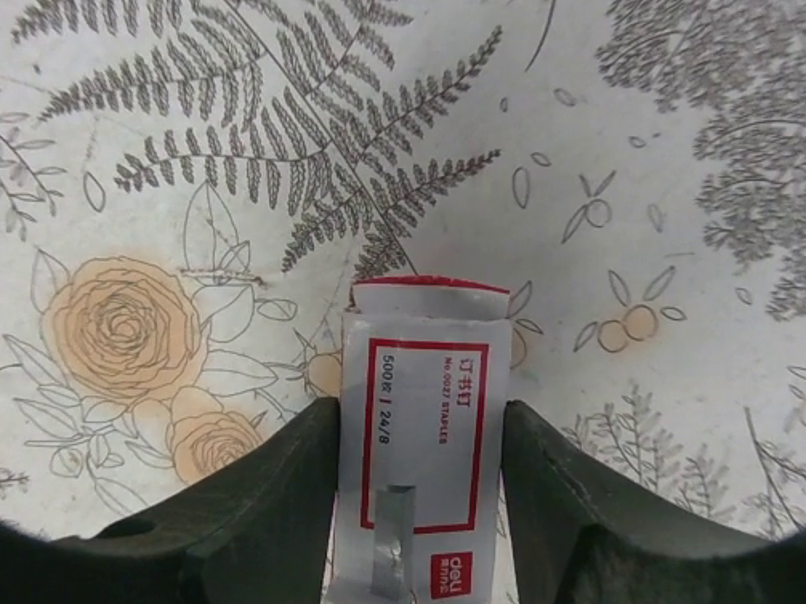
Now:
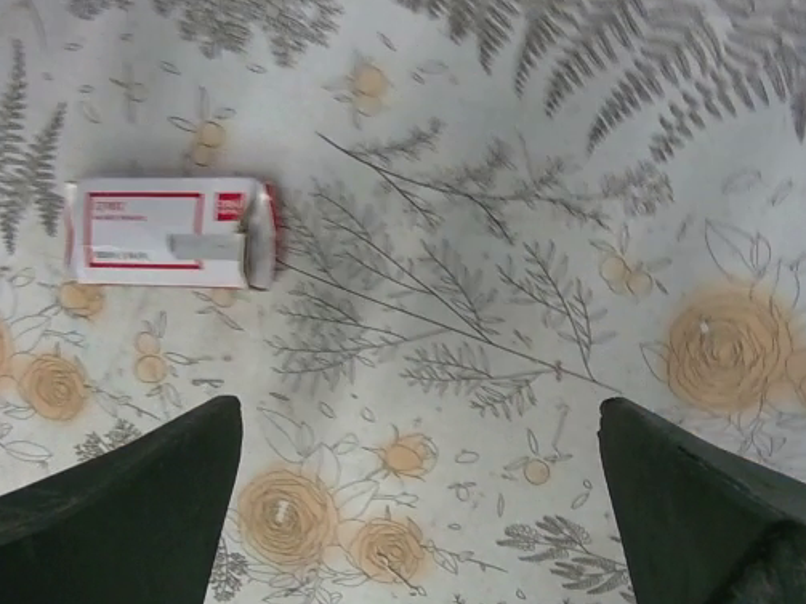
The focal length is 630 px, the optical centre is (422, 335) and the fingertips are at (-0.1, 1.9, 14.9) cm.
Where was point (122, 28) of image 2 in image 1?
[639, 127]
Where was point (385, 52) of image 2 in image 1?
out of view
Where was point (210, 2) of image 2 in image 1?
[756, 184]
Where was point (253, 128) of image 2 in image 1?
[687, 352]
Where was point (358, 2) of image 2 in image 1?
out of view
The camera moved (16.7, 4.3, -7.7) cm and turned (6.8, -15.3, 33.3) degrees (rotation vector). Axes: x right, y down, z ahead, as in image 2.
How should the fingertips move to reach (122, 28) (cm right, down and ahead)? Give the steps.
Match in image 1: (639, 127)
Lens distortion: small
Corrected for the turn = (639, 127) rotated by (-6.8, 15.3, -33.3) degrees = (678, 48)
Disparity in x = 678 - 122 = 556 px
Pixels from centre = 678 - 422 = 256 px
Depth = (focal length · move right - pixels from centre · move ahead) / disparity = (630 · 16.7 - 256 · (-7.7)) / 556 = (10521 - (-1971.2)) / 556 = 12492.2 / 556 = 22.5 cm
Right of the camera ≈ -10.9 cm
Down from the camera ≈ -11.2 cm
Offset = (right, down, depth) - fingertips = (-10.9, -11.2, 22.5) - (-0.1, 1.9, 14.9) = (-10.8, -13.1, 7.6) cm
If I closed now, would that point be between the fingertips? no
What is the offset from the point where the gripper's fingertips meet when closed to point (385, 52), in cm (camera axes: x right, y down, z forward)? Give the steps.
Match in image 1: out of view, so can't triangulate
Estimated depth ≈ 21.3 cm
Right of the camera = (x - centre x) · depth / focal length = (385 - 422) · 21.3 / 630 = -1.3 cm
Down from the camera = (y - centre y) · depth / focal length = (52 - 335) · 21.3 / 630 = -9.6 cm
Offset = (right, down, depth) - fingertips = (-1.3, -9.6, 21.3) - (-0.1, 1.9, 14.9) = (-1.2, -11.5, 6.4) cm
If I closed now, would that point be between the fingertips? no
